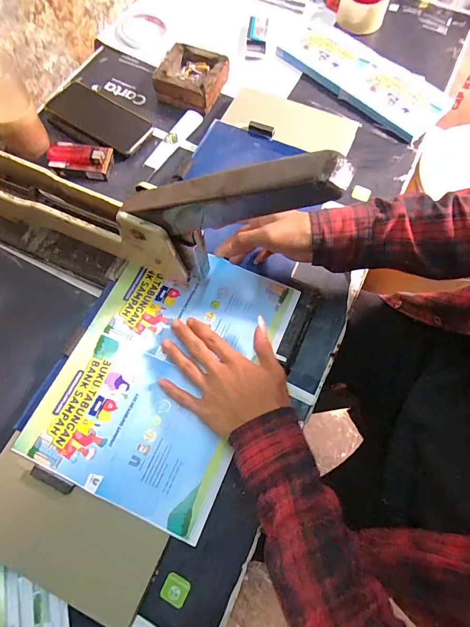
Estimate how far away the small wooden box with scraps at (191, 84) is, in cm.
58.3
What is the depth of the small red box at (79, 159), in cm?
52.9
